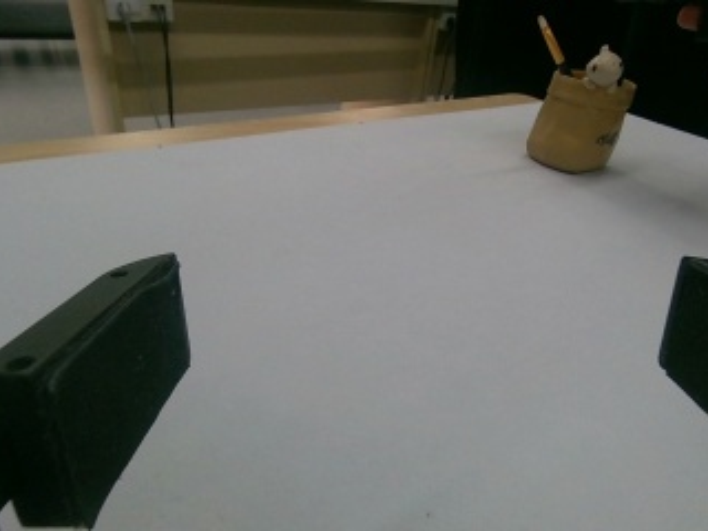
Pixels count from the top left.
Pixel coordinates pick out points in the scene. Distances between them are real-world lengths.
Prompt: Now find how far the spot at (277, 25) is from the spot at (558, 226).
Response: They're about 150.3 centimeters apart.

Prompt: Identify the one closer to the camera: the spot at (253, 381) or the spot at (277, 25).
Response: The spot at (253, 381), by the look of it.

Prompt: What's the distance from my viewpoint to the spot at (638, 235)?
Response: About 33.9 centimeters.

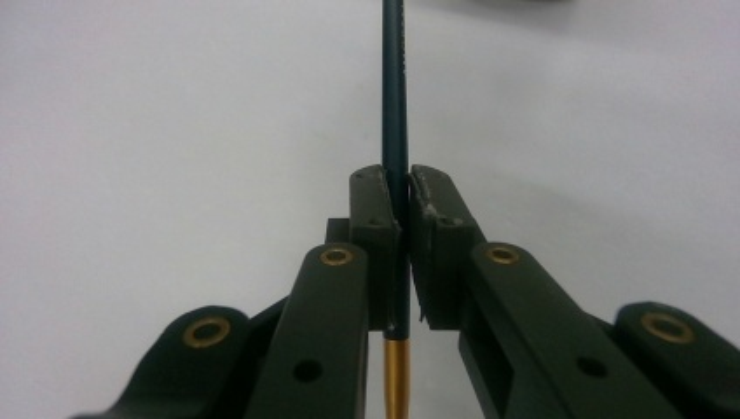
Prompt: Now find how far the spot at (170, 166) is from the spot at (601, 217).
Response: They're about 20.0 centimeters apart.

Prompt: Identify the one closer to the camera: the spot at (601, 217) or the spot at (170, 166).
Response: The spot at (601, 217), by the look of it.

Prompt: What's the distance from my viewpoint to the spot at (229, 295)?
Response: About 16.3 centimeters.

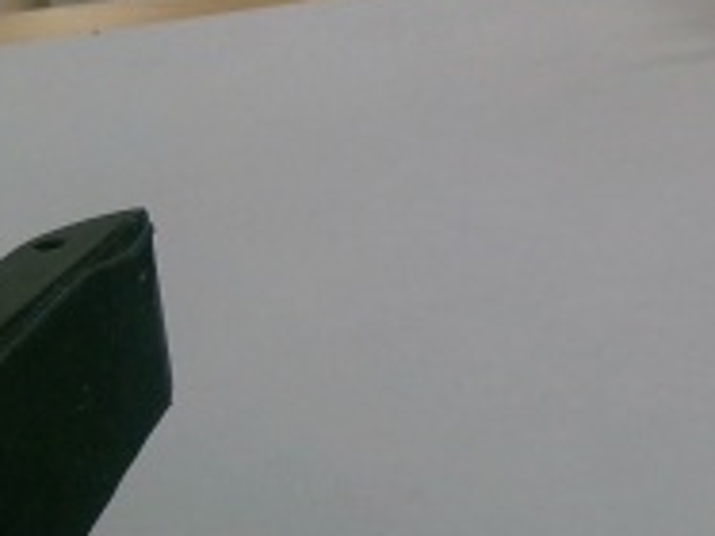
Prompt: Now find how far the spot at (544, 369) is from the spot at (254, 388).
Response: They're about 7.6 centimeters apart.

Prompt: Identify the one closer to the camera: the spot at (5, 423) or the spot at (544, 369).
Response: The spot at (5, 423), by the look of it.

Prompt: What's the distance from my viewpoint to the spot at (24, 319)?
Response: About 7.6 centimeters.

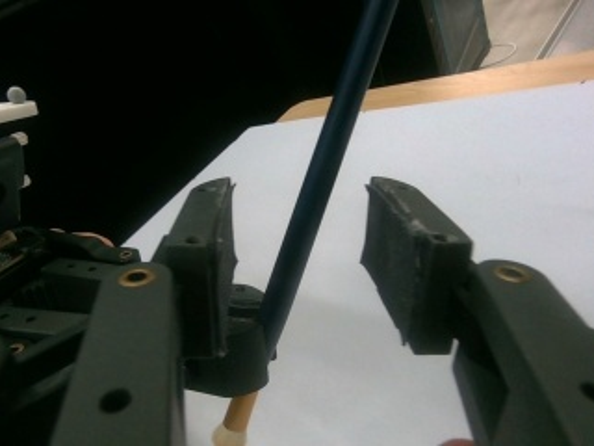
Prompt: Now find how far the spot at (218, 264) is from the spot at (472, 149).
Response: They're about 29.6 centimeters apart.

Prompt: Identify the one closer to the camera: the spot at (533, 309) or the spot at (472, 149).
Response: The spot at (533, 309), by the look of it.

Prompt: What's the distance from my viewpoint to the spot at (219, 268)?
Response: About 7.8 centimeters.

